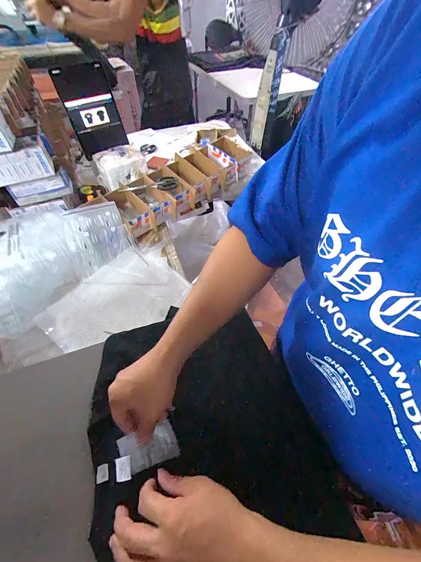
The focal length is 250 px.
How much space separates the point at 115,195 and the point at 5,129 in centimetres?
30.6

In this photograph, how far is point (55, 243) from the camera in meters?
0.660

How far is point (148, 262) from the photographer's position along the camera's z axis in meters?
0.753

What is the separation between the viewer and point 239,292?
1.129 ft

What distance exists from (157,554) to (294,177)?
1.346ft

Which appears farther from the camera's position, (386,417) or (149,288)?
(149,288)

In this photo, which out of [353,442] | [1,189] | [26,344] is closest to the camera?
[353,442]

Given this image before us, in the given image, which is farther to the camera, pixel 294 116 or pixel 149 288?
pixel 294 116

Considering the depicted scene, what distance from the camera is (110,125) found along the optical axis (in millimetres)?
905

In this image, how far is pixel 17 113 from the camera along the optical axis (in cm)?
69.6

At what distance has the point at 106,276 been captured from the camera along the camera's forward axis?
2.341 ft

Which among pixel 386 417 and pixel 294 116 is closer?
pixel 386 417

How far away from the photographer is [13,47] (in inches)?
63.08

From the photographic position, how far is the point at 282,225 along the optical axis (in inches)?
11.83

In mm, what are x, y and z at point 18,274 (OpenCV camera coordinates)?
(-474, -17, 612)

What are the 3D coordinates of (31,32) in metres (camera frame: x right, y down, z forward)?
(-1.097, -1.523, 1.519)

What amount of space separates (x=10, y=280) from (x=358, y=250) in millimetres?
729

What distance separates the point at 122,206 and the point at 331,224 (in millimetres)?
814

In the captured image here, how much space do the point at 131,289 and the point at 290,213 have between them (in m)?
0.523

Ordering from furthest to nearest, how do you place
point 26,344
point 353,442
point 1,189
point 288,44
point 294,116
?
point 294,116, point 288,44, point 1,189, point 26,344, point 353,442

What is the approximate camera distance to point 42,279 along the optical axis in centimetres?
64.2

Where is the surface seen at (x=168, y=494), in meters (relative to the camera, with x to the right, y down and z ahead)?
(-0.049, 0.248, 0.288)

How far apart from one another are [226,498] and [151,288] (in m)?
0.508
